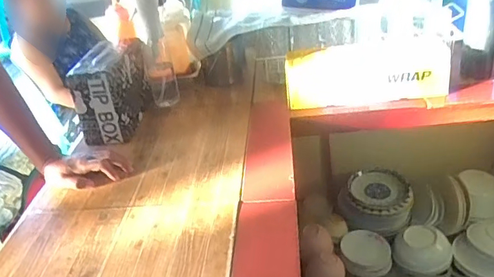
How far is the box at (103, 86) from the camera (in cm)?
116.7
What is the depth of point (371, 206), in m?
1.551
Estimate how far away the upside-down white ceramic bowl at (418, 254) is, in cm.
147.0
